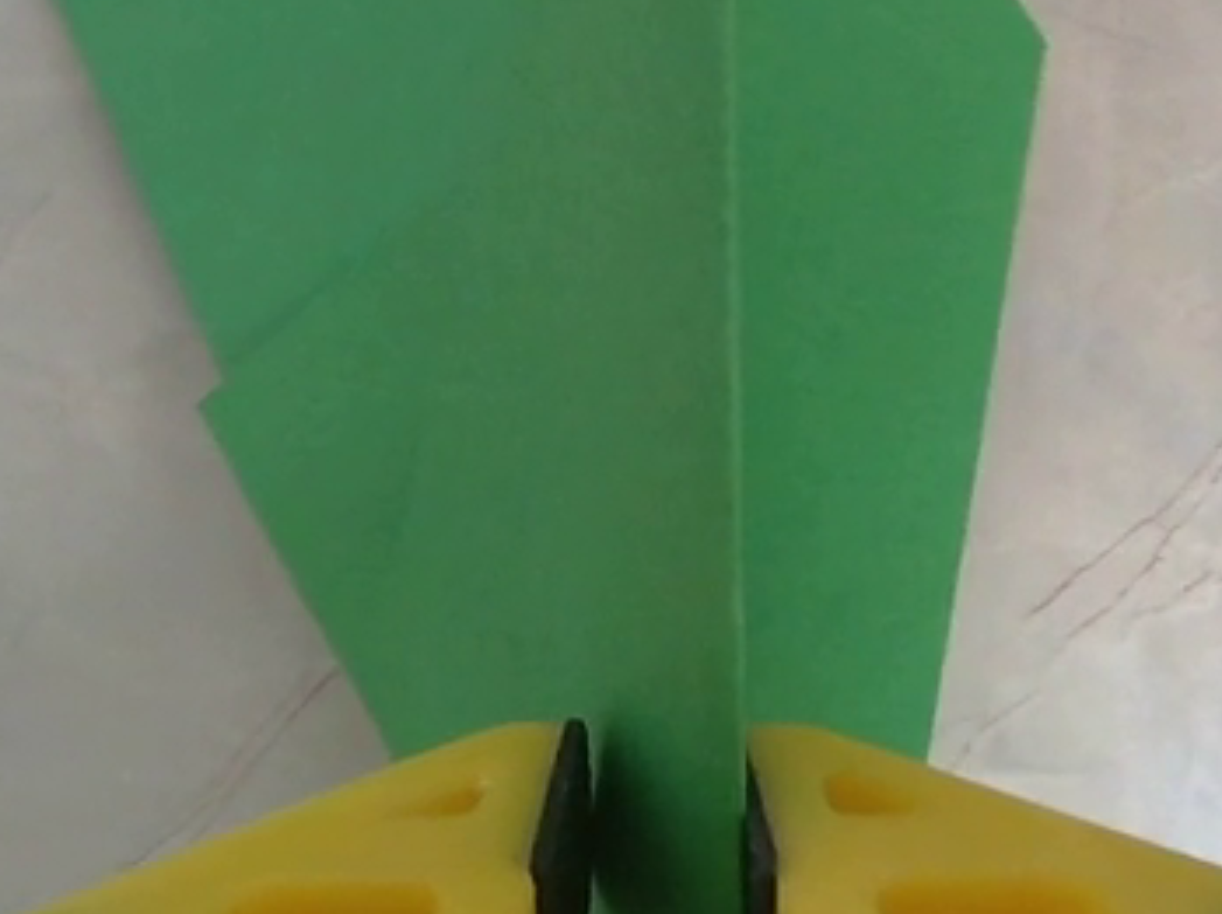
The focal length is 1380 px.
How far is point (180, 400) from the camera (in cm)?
13.7
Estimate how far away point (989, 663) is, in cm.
14.1
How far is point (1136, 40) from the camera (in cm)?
16.1
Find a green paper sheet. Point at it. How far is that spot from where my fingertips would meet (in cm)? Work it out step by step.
Where the fingertips would meet: at (653, 798), depth ≈ 9.3 cm
Green paper sheet: at (642, 176), depth ≈ 12.9 cm
Ahead = object depth − fingertip depth = 12.9 − 9.3 = 3.6 cm
Right of the fingertips ≈ -0.1 cm
Down from the fingertips ≈ -4.5 cm
Total distance = √(ahead² + right² + down²) = √(3.6² + (-0.1)² + (-4.5)²) = 5.8 cm
